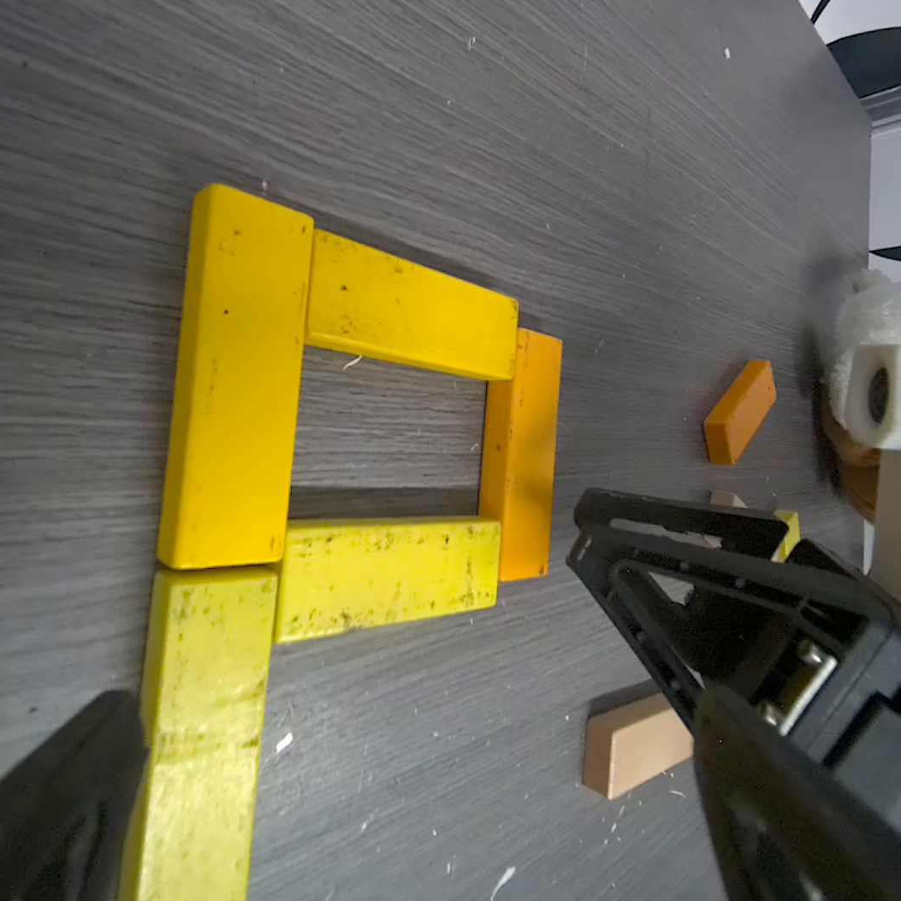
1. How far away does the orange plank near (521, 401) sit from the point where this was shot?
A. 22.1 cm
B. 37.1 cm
A. 22.1 cm
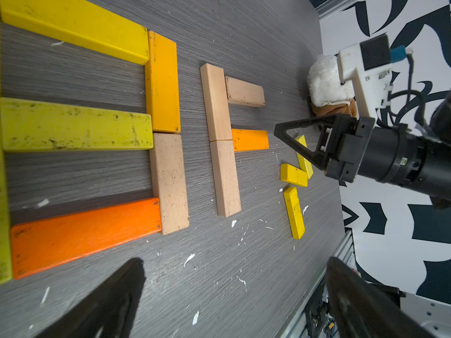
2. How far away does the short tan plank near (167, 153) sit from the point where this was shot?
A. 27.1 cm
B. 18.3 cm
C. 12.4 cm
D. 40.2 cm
B. 18.3 cm
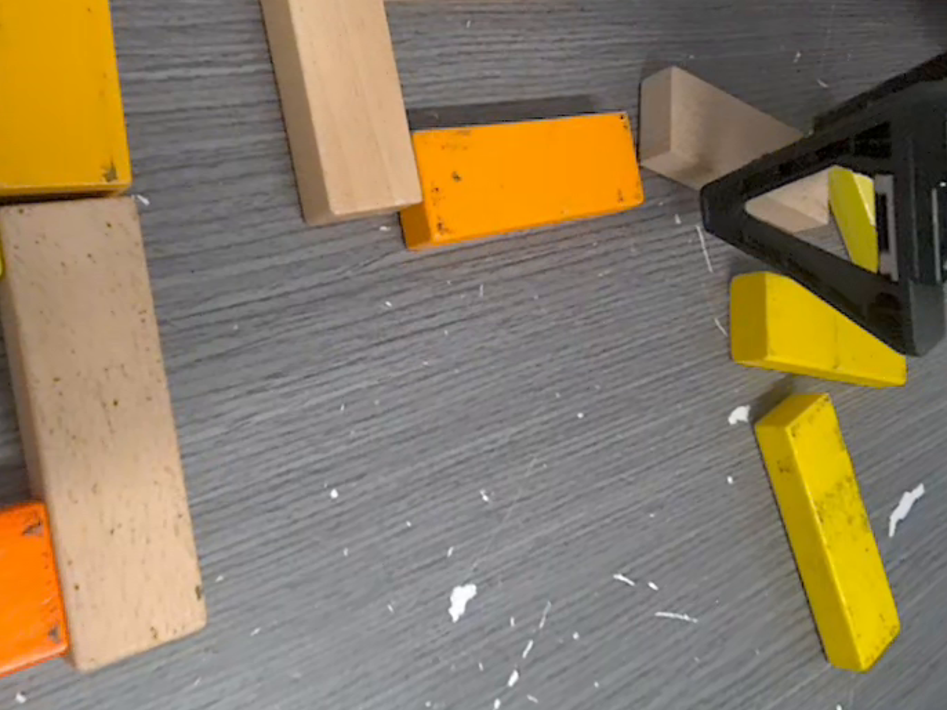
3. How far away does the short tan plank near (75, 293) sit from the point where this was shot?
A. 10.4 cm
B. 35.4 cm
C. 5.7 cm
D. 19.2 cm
D. 19.2 cm
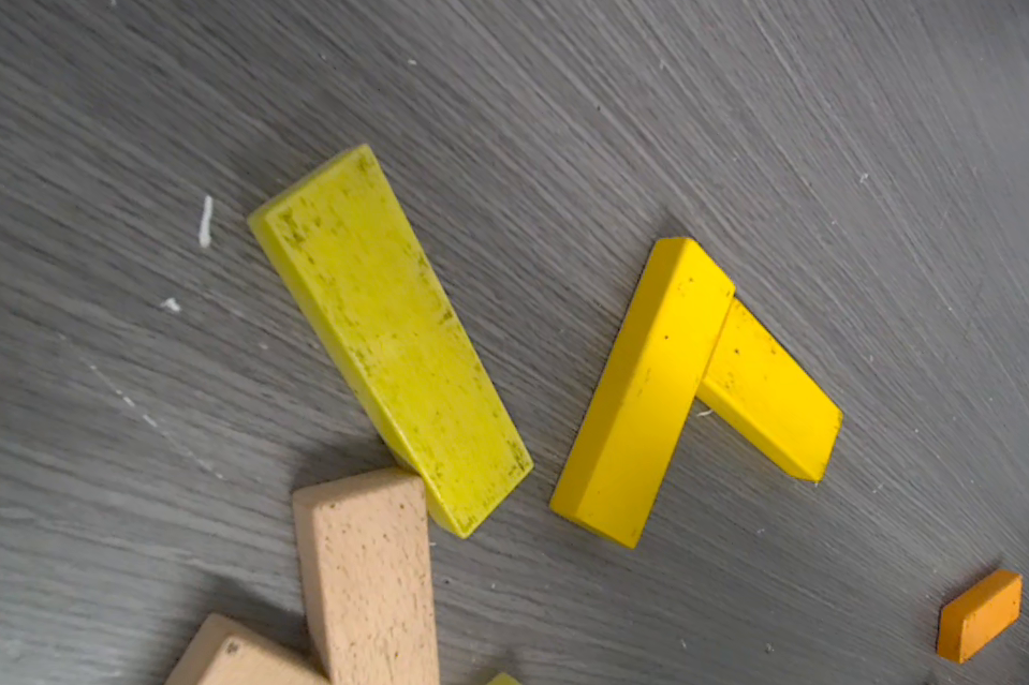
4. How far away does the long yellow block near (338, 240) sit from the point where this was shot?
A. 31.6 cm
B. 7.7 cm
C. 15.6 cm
C. 15.6 cm
